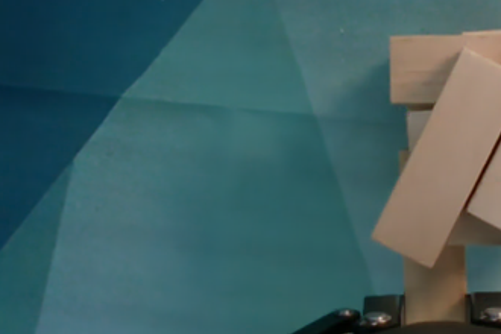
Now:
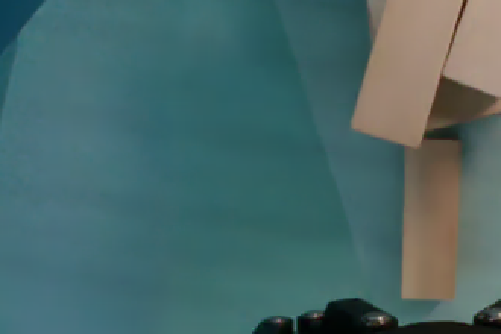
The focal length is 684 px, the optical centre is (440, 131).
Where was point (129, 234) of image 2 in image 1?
out of view
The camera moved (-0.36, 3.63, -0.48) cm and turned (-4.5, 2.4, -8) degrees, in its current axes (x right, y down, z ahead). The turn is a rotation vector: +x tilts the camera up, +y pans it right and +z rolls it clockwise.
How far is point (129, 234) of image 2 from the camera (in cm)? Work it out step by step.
Same point in image 1: out of view, so can't triangulate
Depth by eye ≈ 34.8 cm
